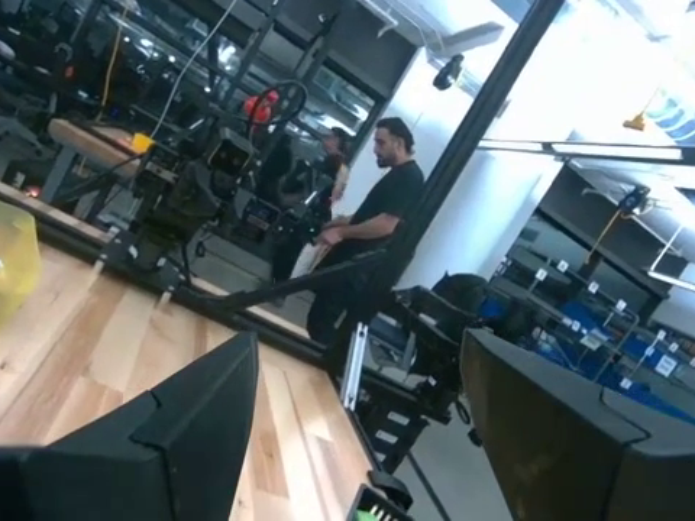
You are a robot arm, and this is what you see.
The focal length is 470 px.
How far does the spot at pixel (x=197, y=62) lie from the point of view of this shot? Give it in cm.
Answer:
414.3
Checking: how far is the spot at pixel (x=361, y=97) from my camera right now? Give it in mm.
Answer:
4717
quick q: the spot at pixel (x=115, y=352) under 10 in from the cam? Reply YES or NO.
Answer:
NO.
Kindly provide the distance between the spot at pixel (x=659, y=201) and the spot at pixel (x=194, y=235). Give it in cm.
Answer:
527.9
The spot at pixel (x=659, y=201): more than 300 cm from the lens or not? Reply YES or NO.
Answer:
YES.
